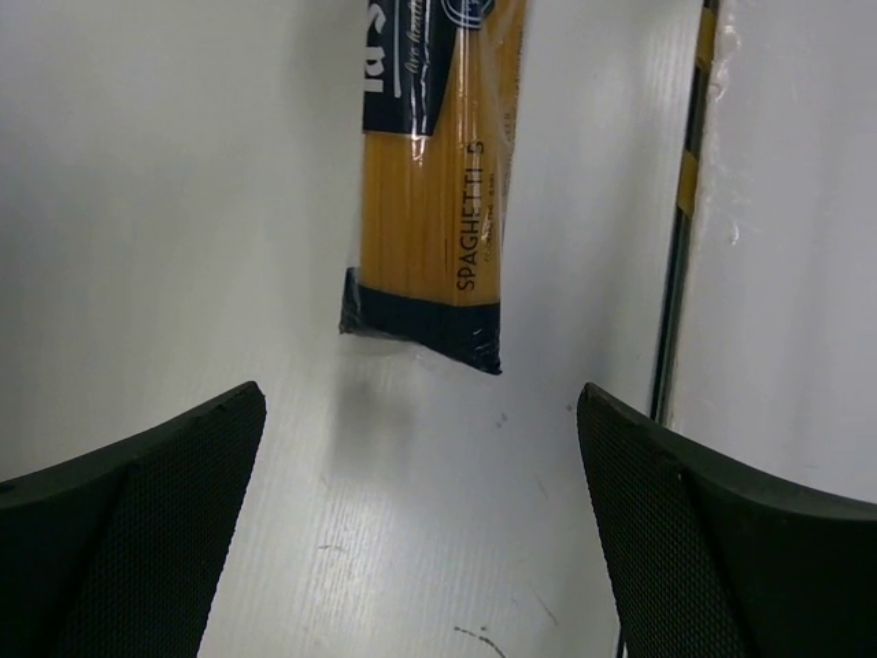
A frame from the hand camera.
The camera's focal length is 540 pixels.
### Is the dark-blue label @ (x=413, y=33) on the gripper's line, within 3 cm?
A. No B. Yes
A

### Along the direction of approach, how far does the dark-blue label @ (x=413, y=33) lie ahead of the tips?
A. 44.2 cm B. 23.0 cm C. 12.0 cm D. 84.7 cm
C

